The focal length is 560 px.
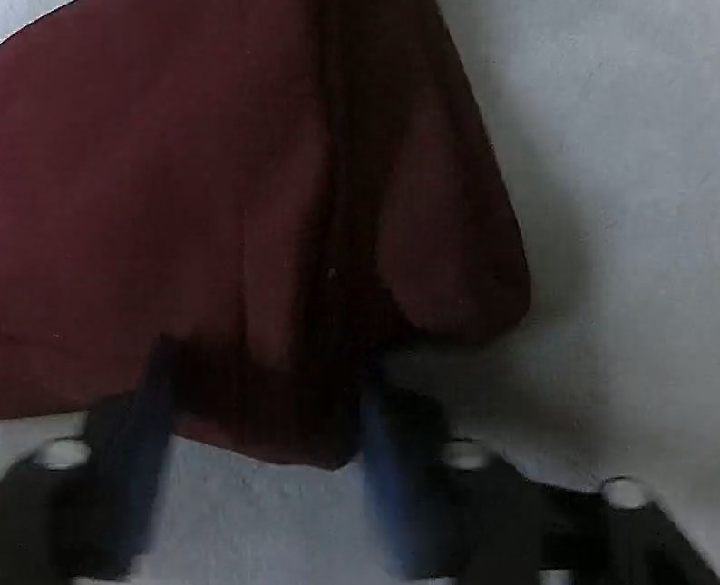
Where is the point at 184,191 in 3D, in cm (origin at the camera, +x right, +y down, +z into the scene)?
(-5.5, -3.2, 16.8)

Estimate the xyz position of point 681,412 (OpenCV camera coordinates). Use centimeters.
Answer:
(7.7, 3.0, 11.4)

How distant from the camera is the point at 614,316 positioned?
12.2 cm

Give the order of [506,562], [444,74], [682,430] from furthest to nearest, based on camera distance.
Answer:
[444,74]
[682,430]
[506,562]

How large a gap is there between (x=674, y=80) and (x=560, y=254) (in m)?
0.052

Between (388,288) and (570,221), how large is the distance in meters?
0.052

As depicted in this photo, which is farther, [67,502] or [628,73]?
[628,73]

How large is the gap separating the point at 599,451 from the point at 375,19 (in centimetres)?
12.8

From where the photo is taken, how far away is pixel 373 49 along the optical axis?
0.147m

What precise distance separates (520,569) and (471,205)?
93 mm

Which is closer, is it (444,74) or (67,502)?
(67,502)

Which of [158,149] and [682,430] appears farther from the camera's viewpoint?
[158,149]

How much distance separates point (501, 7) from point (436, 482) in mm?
115

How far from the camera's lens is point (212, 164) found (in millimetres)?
164

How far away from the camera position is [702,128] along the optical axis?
112 mm

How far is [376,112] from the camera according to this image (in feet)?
0.488

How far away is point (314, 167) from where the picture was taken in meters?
0.150

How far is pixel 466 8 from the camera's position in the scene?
134 millimetres

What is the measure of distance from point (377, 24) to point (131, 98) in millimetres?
91

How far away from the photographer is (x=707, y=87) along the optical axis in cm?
11.1

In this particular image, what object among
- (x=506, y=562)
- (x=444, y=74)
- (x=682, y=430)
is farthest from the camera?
(x=444, y=74)

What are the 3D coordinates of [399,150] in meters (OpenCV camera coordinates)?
(0.011, -0.038, 0.148)

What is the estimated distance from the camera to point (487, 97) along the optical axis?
0.436 ft
